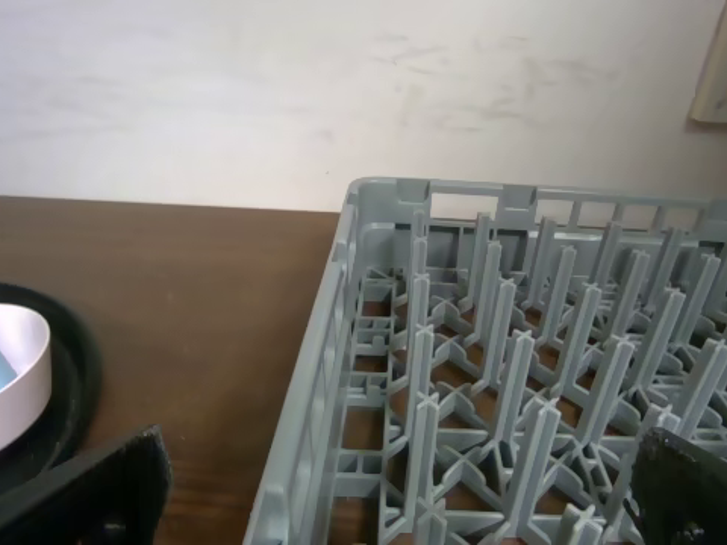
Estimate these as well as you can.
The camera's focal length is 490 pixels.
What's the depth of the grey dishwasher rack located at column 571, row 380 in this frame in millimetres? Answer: 330 millimetres
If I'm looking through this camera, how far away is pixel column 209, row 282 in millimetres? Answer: 474 millimetres
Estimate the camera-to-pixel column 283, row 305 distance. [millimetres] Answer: 443 millimetres
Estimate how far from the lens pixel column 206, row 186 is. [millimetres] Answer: 619 millimetres
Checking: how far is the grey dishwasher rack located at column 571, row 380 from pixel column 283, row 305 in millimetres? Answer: 246 millimetres
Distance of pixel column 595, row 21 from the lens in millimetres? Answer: 489 millimetres
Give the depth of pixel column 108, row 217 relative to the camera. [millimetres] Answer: 596 millimetres
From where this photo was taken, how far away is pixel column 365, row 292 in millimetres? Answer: 434 millimetres
